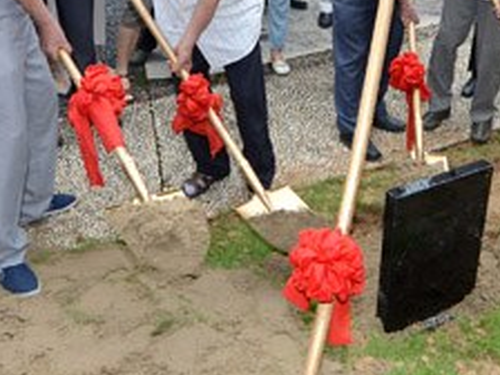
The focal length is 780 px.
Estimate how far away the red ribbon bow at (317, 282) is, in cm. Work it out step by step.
Edge pixels: (328, 227), (329, 345)
Actual size ≈ 38.4 cm
Size in pixels = √((329 - 328)² + (345 - 227)²) = 118 px
Distance from the camera = focal length · actual size / size in pixels = 780 · 38.4 / 118 = 253.8 cm
